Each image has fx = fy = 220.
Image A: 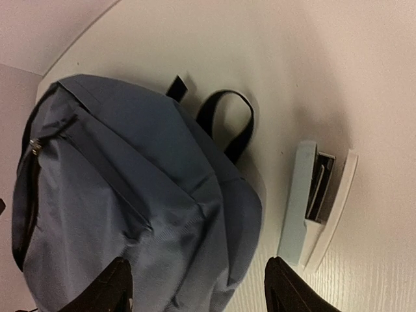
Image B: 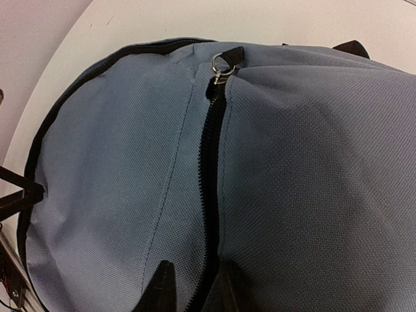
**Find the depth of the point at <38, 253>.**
Looks like 7 inches.

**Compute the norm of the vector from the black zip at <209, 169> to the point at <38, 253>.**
~8 inches

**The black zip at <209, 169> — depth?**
Approximately 5 inches.

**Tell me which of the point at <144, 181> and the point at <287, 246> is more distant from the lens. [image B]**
The point at <144, 181>.

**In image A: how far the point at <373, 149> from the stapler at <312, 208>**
Straight line: 3 inches.

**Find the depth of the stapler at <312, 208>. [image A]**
6 inches.

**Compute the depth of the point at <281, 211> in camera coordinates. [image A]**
7 inches.

